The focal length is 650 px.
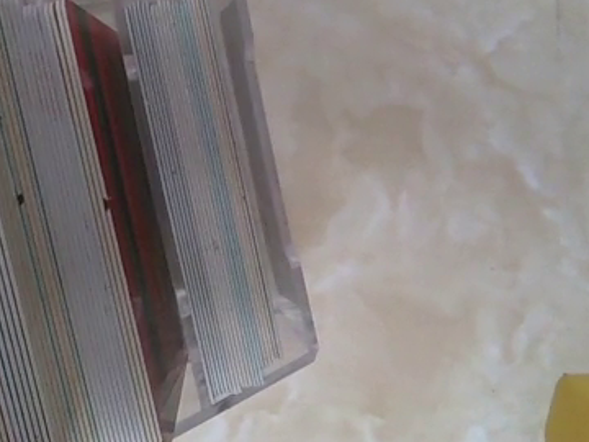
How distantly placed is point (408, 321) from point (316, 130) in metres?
0.077

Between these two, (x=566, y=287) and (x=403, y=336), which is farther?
(x=566, y=287)

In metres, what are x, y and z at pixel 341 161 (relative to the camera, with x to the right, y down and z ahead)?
(0.015, -0.020, 0.220)

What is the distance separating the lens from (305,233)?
8.42 inches

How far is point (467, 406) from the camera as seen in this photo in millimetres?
255

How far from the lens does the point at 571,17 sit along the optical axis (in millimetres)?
279

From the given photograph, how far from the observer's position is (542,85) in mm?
270

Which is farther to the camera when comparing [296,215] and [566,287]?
[566,287]

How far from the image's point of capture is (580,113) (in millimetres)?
283

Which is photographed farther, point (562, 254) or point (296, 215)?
point (562, 254)

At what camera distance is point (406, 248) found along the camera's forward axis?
0.236 m

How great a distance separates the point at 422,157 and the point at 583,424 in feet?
0.507

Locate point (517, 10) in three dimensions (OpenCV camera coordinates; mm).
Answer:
(89, -85, 261)

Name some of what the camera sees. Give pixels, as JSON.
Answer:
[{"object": "clear plastic box", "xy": [254, 92]}]

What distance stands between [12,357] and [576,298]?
25.3cm

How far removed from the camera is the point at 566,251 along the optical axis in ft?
0.925

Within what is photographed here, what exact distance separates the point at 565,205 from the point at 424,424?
11.0cm

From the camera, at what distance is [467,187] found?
0.251 meters
